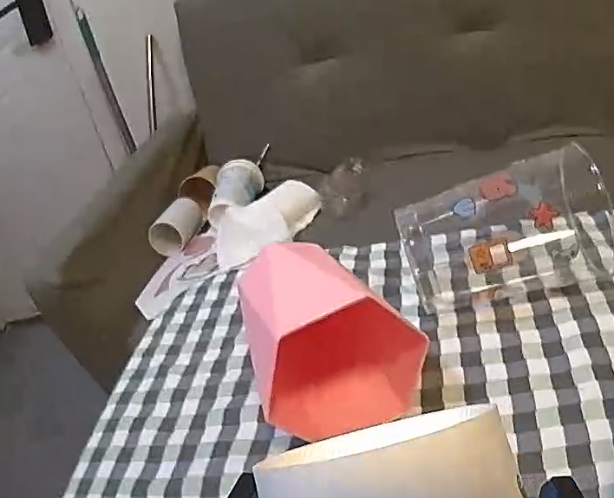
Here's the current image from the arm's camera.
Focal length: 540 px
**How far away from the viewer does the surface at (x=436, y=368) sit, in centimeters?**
22.9 cm

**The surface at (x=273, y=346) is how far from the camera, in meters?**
0.187 m

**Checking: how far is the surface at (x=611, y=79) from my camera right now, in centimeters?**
85.7 cm

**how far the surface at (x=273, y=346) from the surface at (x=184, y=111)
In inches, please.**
43.9 in

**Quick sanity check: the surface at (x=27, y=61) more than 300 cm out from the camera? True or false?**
False

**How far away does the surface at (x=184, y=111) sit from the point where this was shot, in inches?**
47.4 in

